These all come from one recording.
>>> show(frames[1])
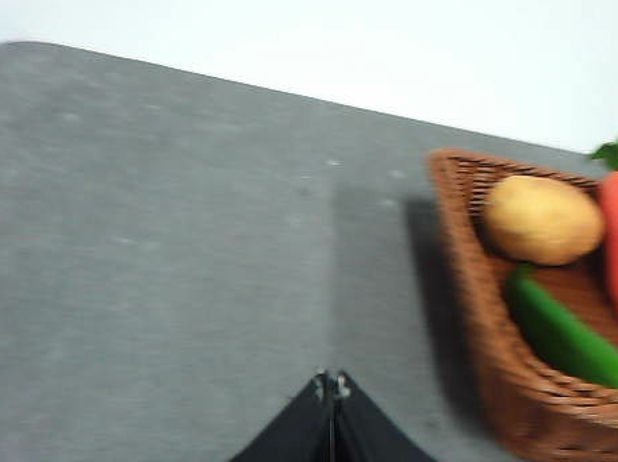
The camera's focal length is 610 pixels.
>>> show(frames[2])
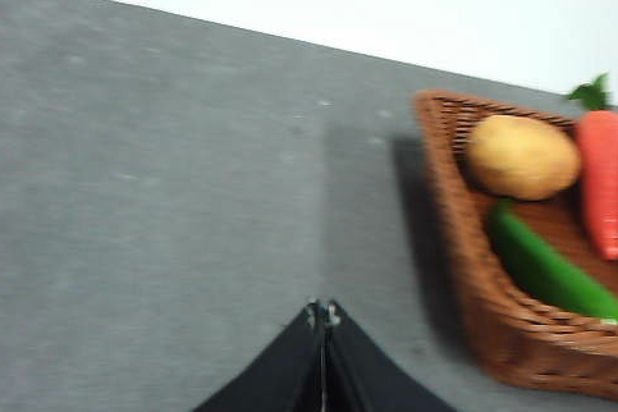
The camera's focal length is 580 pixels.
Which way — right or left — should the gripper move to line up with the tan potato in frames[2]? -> Right.
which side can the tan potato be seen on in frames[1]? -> Right.
